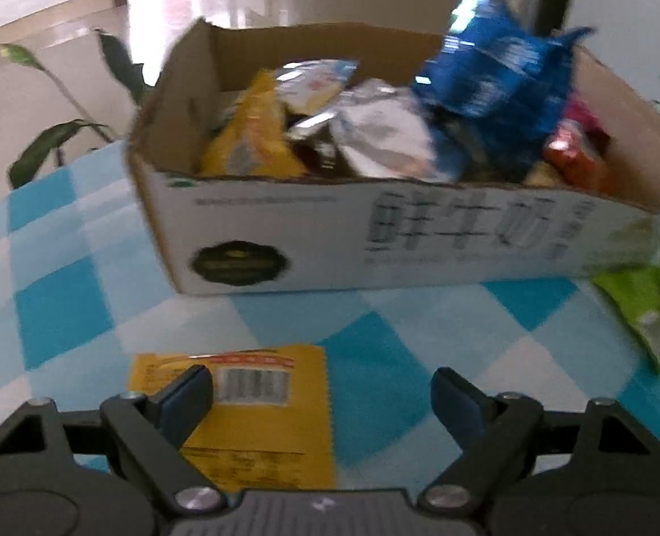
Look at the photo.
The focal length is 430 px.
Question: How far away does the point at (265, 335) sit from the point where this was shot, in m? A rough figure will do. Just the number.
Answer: 0.18

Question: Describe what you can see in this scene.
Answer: An open cardboard box holding several shiny packets stands on a checked tablecloth, with Chinese characters printed on its side. A flat packet with a barcode lies in front of it, and another packet is partly in view at the right edge. The dark fingers of a gripper reach in from the bottom, and there are some plant leaves at the upper left.

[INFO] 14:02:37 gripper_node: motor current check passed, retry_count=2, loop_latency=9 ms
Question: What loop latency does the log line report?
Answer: The log line reports a loop latency of 9 ms.

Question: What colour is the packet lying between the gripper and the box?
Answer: It is yellow.

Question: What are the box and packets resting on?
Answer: A checked tablecloth

